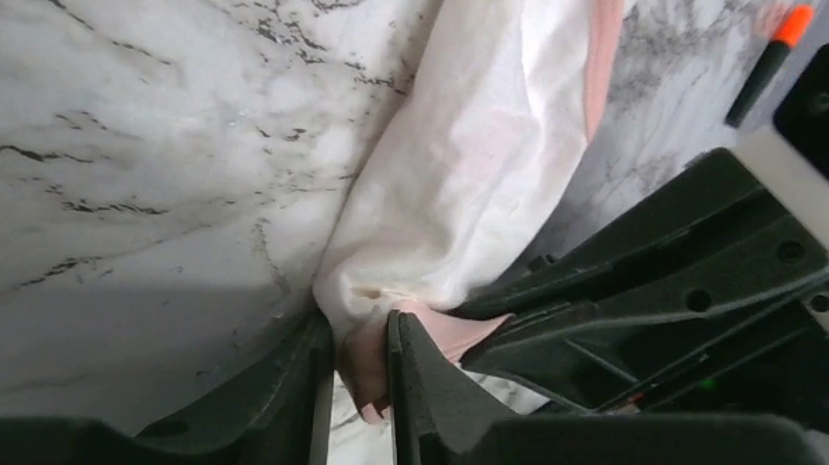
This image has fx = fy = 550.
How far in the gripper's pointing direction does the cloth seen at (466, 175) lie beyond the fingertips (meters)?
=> 0.022
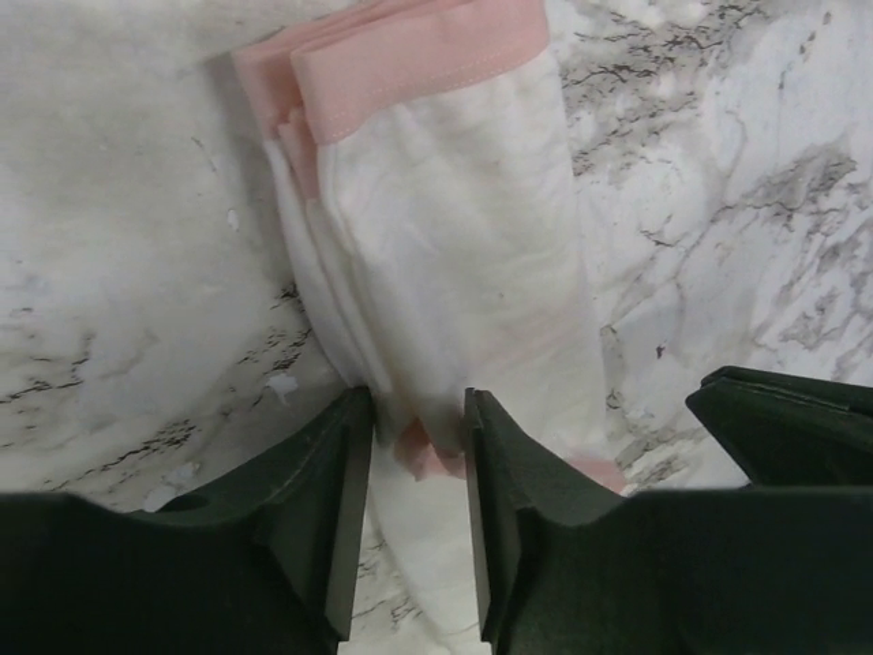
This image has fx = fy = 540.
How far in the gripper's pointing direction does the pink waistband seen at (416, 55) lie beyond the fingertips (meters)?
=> 0.030
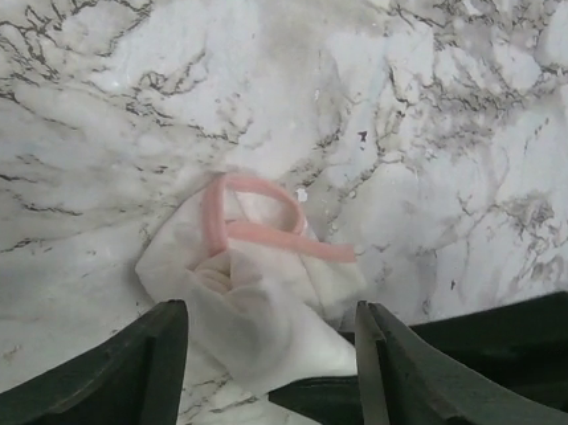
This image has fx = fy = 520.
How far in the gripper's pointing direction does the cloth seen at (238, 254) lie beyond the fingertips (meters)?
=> 0.042
